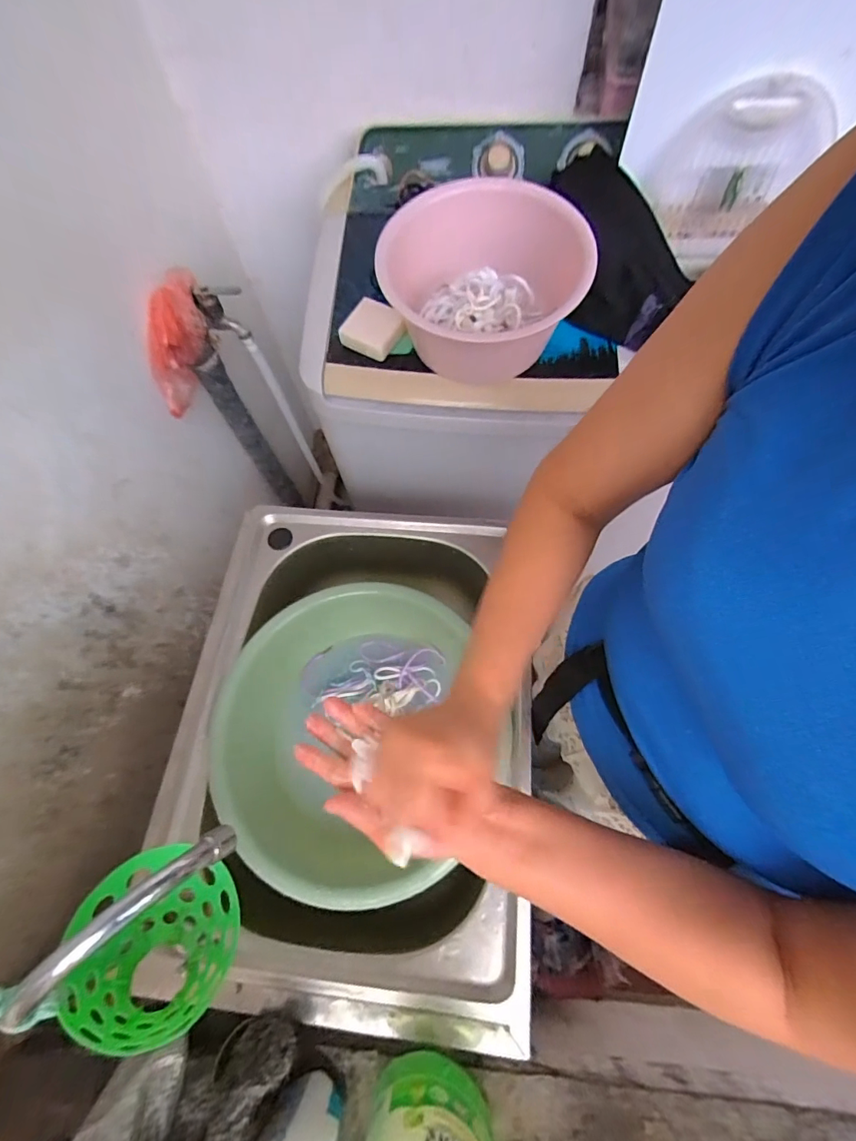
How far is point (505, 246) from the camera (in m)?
0.543
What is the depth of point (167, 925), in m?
0.330
